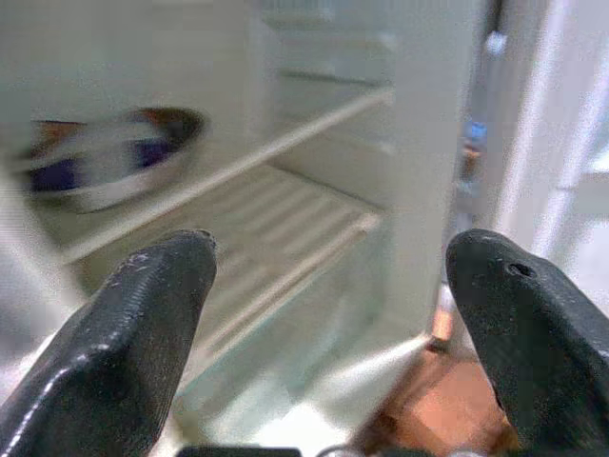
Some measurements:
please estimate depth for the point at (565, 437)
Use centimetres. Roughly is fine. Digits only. 6
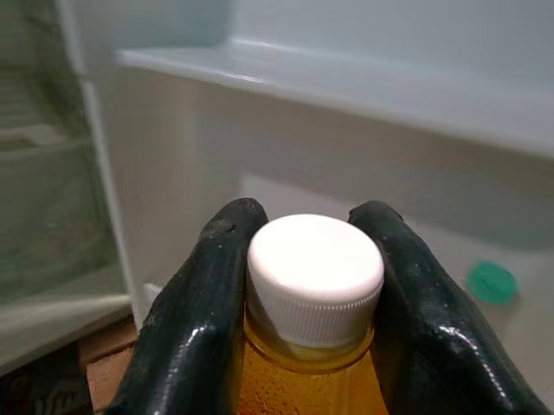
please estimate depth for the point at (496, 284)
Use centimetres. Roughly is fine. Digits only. 23
